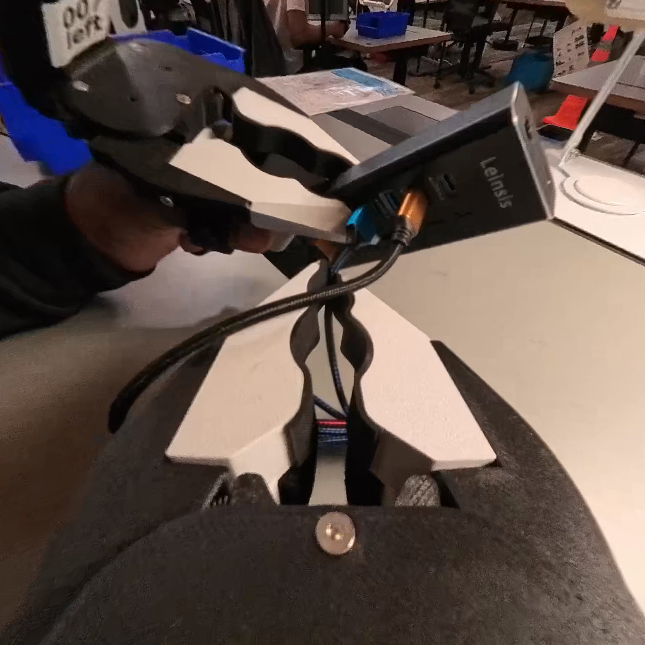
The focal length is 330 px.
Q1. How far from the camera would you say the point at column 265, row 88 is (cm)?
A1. 18.2cm

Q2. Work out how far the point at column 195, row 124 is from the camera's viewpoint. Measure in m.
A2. 0.168m

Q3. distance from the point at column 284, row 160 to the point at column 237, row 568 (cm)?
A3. 19.1cm

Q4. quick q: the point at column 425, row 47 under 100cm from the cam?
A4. no

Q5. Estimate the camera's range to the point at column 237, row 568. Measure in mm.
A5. 49mm

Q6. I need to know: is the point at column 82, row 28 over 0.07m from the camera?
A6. yes

